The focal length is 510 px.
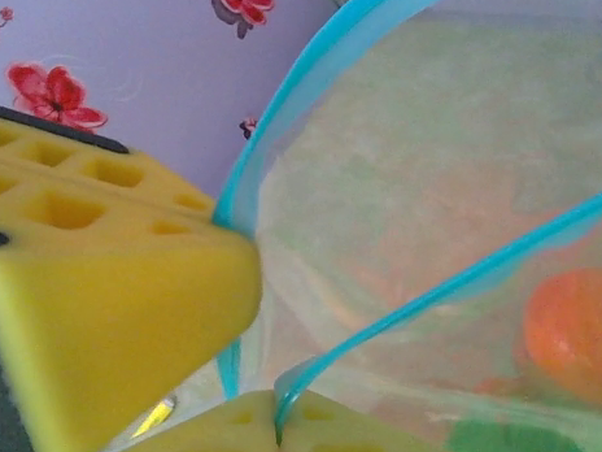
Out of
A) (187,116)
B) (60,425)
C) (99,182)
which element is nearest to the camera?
(60,425)

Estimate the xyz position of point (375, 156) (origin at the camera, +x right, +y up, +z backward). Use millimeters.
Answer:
(82, 78, -569)

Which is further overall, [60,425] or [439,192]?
[439,192]

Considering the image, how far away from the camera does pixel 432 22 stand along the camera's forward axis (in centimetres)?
62.9

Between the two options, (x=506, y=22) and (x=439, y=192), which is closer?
(x=439, y=192)

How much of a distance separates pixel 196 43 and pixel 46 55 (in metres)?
0.184

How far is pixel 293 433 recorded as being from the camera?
7.4cm

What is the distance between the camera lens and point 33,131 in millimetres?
93

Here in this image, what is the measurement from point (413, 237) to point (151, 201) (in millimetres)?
434

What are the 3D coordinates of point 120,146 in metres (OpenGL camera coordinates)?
(-0.037, 0.016, -0.101)

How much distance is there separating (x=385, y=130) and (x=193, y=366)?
53.3 cm

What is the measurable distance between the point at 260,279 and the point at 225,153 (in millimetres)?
648

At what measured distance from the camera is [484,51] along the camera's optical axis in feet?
1.856

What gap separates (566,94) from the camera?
48.8 cm

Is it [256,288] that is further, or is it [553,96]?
[553,96]

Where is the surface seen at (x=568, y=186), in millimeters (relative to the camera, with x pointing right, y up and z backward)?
(228, 34, -443)

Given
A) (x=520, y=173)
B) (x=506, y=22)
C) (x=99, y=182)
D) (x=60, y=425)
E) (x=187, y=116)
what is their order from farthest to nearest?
(x=187, y=116), (x=506, y=22), (x=520, y=173), (x=99, y=182), (x=60, y=425)

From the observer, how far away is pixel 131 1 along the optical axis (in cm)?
55.5

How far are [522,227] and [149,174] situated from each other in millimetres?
415

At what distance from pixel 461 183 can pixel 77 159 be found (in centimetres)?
45.2

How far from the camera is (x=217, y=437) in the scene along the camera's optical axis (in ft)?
0.237

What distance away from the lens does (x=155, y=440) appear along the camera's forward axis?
0.072 metres

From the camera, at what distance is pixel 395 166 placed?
547mm
